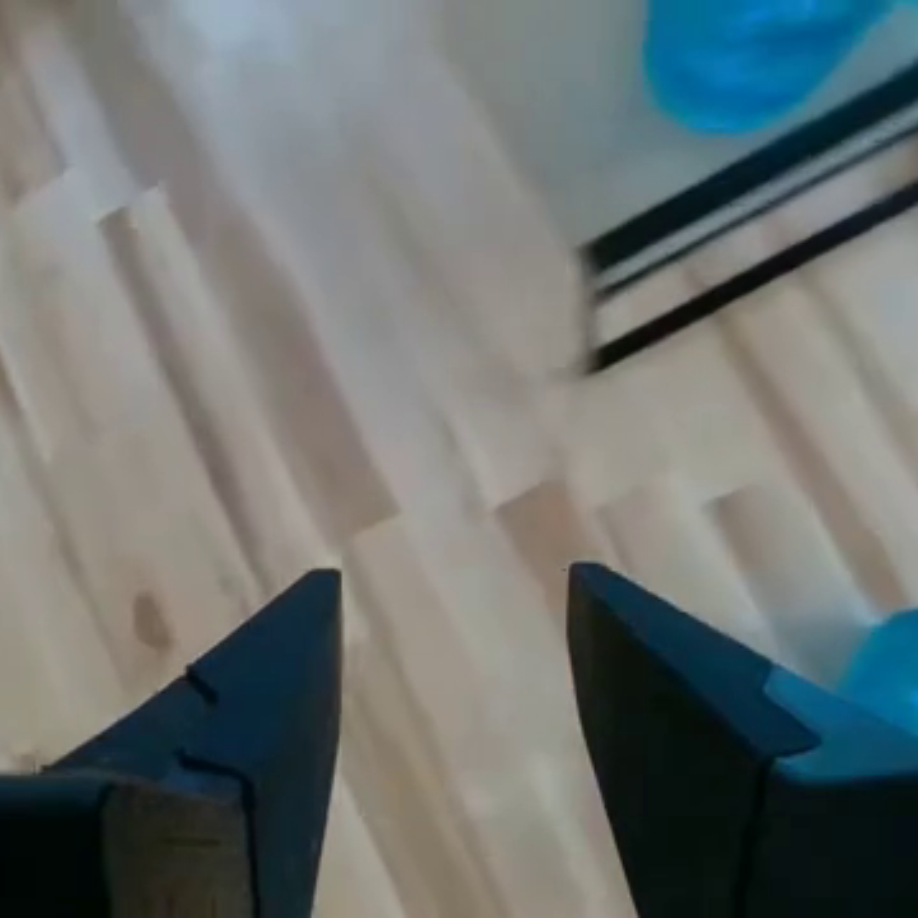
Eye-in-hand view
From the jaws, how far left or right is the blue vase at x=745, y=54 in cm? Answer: Right 8.3 cm.
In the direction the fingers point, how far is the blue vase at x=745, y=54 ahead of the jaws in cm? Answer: 13.7 cm.
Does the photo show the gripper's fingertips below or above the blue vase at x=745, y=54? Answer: Below.
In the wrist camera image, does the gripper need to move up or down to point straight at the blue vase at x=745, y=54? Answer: Up.
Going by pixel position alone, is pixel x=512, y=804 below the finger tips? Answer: Yes.
